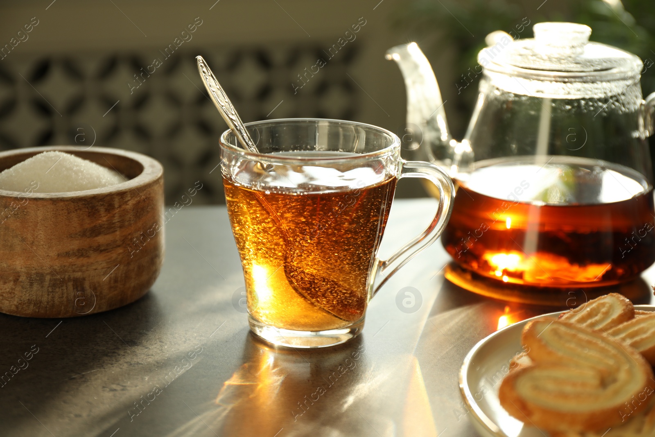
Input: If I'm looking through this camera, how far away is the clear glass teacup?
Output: 46.6 centimetres
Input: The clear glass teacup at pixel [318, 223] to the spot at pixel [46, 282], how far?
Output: 13.5 centimetres
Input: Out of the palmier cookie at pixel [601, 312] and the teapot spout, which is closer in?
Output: the palmier cookie
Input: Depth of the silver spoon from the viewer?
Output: 48.1 centimetres
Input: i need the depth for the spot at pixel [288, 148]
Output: 50.9 centimetres
